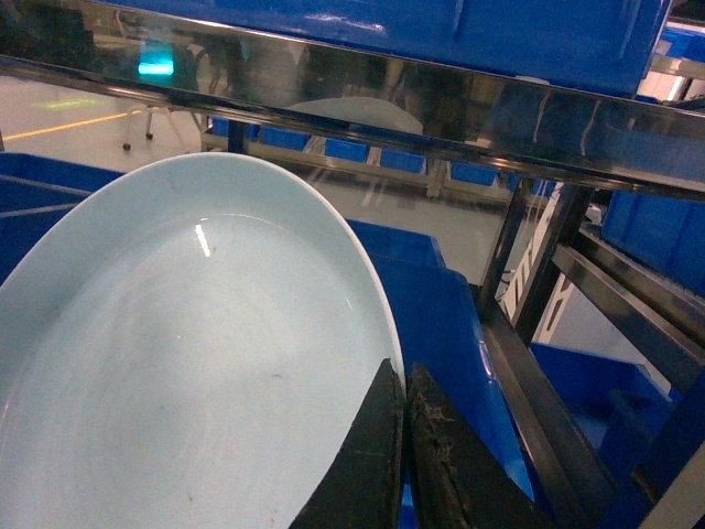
Query: Could you estimate how far pixel (452, 431) is from the camera? [inches] Leave out the unit.
Result: 3.0
Query: Determine the distance from pixel (285, 494) to pixel (429, 471). [inches] Leave out the unit.
Result: 2.3
Query: Estimate depth: pixel (191, 380). [inches] Leave out the unit.
Result: 5.7
Query: Please identify which of pixel (243, 159) and pixel (141, 259) is nearest the camera.
Result: pixel (243, 159)
Query: Is pixel (429, 471) in excess of 5.2 inches from the lens? (Y/N)
Result: N
